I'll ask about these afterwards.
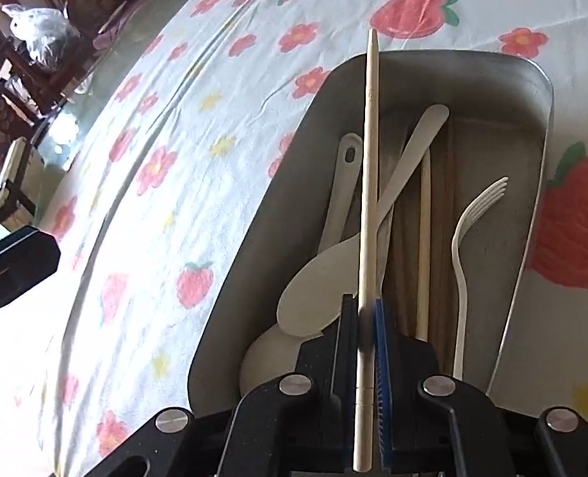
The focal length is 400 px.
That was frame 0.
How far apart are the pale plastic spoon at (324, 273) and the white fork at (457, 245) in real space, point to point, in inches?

Looks like 2.5 inches.

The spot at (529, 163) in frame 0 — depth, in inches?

7.1 inches, roughly.

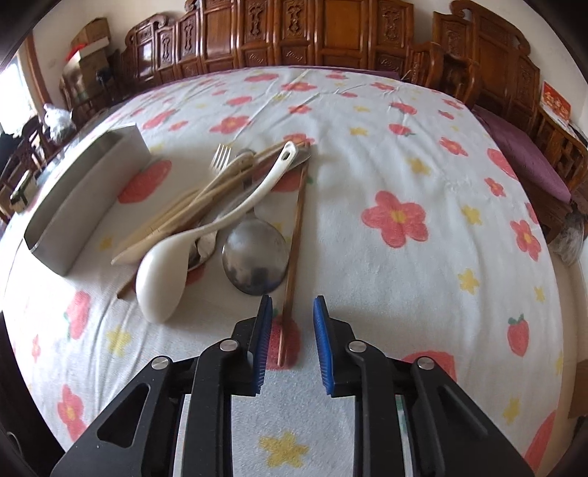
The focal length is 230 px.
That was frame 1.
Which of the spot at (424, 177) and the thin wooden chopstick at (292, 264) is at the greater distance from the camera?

The farther one is the spot at (424, 177).

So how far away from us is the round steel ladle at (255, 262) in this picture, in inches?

The round steel ladle at (255, 262) sits about 5.6 inches away.

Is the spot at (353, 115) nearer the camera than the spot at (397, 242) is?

no

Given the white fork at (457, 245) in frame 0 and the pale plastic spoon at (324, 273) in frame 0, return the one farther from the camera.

The pale plastic spoon is further.

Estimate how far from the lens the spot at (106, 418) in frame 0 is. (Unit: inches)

10.3 inches or so.

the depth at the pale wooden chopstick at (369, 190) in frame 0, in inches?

Approximately 5.6 inches.

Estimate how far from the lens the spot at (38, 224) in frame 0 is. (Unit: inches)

It's about 19.1 inches away.

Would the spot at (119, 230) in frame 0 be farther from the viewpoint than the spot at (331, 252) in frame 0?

yes

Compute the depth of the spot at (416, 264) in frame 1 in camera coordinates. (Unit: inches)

5.5 inches.

